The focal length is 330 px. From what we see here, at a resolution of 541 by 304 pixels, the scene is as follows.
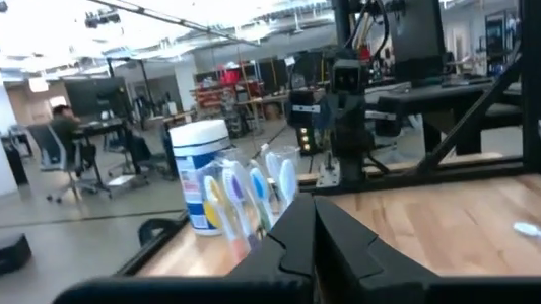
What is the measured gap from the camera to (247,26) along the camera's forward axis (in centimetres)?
493.7

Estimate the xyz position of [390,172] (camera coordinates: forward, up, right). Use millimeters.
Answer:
(737, -47, 273)

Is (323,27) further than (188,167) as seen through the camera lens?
Yes

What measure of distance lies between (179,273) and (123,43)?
5248 millimetres

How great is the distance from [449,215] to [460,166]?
211 mm

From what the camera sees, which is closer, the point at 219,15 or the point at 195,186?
the point at 195,186

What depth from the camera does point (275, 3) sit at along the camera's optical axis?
15.965 feet

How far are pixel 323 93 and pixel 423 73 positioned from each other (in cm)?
82.3

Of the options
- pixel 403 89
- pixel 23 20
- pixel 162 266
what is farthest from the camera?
pixel 23 20

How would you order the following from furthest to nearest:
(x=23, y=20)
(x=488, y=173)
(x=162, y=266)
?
(x=23, y=20)
(x=488, y=173)
(x=162, y=266)

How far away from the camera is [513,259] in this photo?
0.40m

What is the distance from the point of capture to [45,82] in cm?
499.2

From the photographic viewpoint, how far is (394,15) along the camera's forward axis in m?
1.33

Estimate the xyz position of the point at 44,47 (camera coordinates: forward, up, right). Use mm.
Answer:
(4896, 1546, -3324)

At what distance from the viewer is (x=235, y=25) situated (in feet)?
16.16

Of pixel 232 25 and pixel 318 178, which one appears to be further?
pixel 232 25

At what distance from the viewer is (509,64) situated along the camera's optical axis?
0.61 metres

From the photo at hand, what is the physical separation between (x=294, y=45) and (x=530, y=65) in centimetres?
466.3

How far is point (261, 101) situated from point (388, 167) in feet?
14.49

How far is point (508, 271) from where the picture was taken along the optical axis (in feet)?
1.25

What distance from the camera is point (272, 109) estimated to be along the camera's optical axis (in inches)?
201.57

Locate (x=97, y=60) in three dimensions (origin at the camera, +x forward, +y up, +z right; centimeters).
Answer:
(501.6, 138.9, -260.1)

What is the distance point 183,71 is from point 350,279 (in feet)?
17.51
